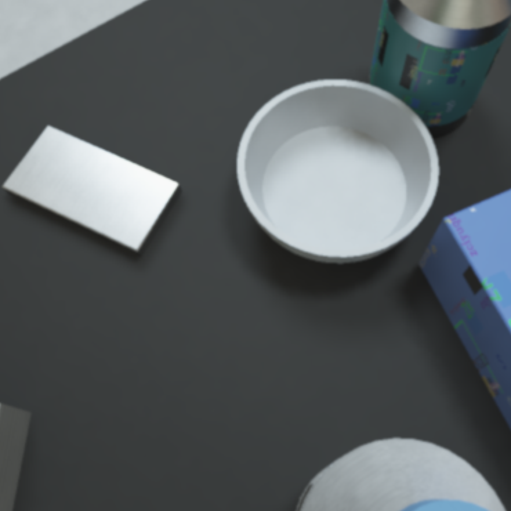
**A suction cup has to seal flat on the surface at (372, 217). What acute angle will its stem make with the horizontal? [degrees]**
About 90°

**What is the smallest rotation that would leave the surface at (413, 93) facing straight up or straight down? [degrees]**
About 90°

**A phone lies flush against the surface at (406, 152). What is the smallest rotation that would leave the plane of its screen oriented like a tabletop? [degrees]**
About 70°

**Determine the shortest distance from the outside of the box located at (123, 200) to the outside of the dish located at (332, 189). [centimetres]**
About 3.9 cm

